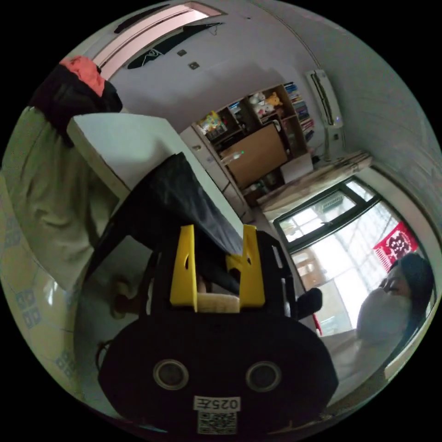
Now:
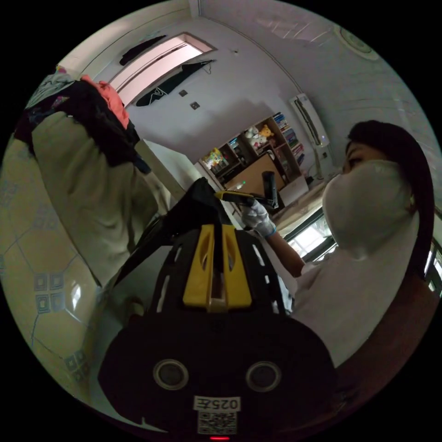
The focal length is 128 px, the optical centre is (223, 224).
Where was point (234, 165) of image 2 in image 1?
[234, 131]
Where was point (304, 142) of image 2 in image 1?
[315, 118]
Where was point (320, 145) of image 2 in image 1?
[333, 126]
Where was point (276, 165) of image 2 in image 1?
[281, 138]
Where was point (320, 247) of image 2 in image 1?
[317, 232]
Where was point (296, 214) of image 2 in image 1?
[296, 194]
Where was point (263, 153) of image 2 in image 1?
[267, 122]
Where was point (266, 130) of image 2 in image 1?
[274, 98]
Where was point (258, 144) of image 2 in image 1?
[263, 112]
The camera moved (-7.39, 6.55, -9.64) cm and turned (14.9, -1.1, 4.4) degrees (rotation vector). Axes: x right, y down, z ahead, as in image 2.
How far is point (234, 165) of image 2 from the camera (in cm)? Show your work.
Same point in image 1: (234, 131)
Lens distortion: too large to triangulate
Depth by eye: about 171.7 cm
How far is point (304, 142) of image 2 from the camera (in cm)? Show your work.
Same point in image 1: (315, 118)
Lens distortion: too large to triangulate
Depth by eye: about 171.2 cm
